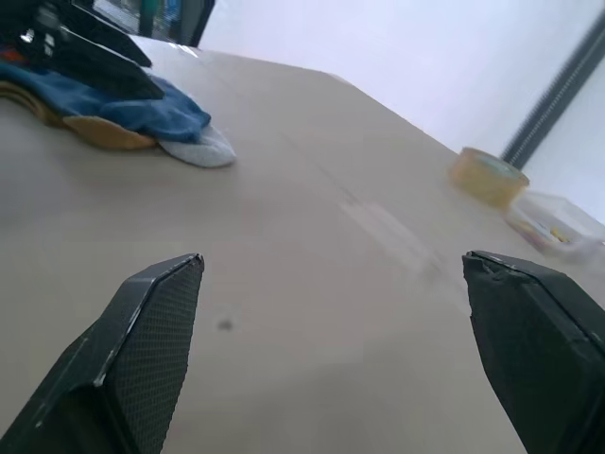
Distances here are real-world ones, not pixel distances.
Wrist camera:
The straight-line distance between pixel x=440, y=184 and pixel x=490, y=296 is 20.3 in.
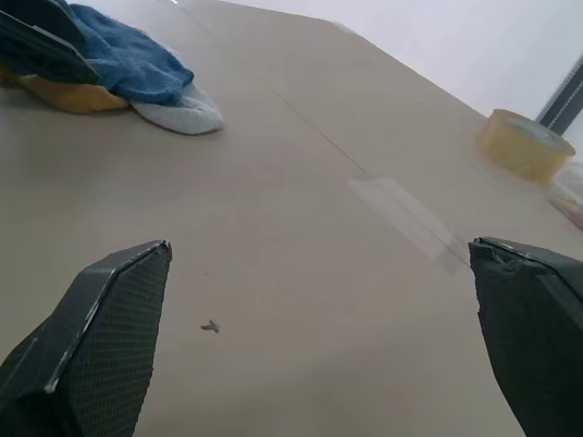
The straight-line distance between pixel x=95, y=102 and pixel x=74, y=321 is 11.0 in.
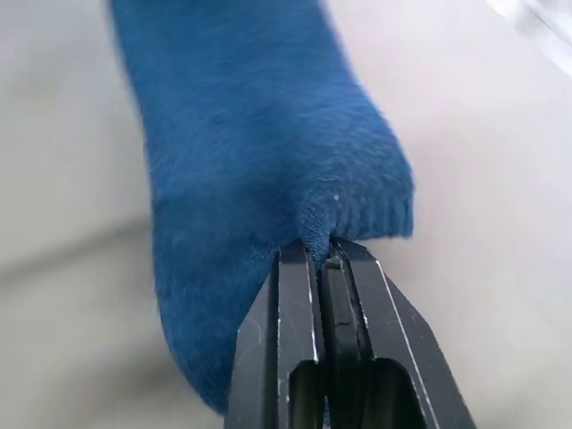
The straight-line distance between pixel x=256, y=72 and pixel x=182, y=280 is 3.0 in.
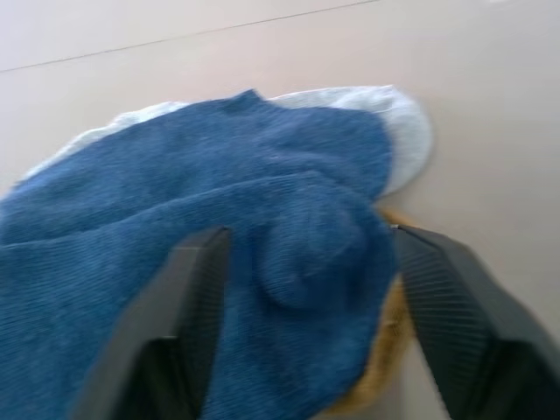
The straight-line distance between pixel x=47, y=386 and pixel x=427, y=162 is 6.9 in.
